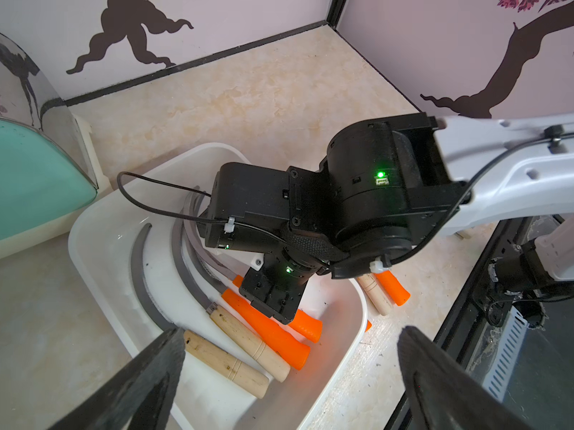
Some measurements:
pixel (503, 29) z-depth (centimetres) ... 52.6
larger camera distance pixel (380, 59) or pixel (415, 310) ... pixel (380, 59)
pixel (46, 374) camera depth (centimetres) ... 28.7
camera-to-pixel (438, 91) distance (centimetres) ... 67.7
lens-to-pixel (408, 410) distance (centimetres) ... 36.8
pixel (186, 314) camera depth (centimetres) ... 34.3
